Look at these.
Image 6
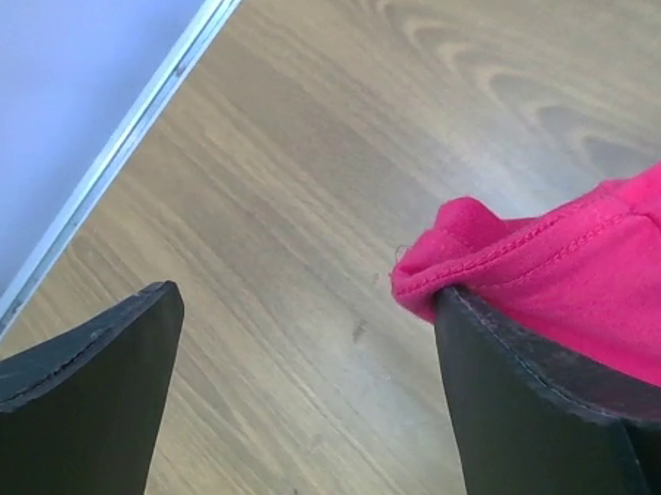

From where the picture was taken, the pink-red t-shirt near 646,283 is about 20.8 cm away.
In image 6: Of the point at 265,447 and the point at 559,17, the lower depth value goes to the point at 559,17.
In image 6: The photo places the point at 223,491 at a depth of 29.5 cm.
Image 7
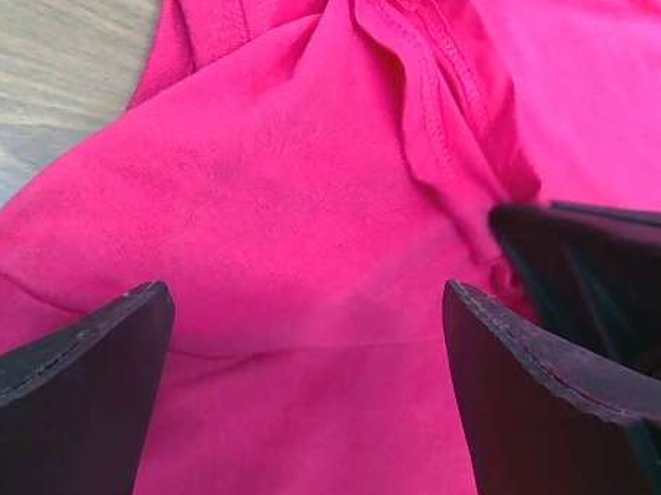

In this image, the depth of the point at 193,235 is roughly 17.5 cm.
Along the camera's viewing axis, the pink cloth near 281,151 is 18.7 cm out.
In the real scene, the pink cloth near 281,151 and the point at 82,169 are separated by 6.2 cm, point to point.
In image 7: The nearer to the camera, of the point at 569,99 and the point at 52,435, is the point at 52,435.
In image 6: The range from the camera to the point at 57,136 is 36.0 cm.
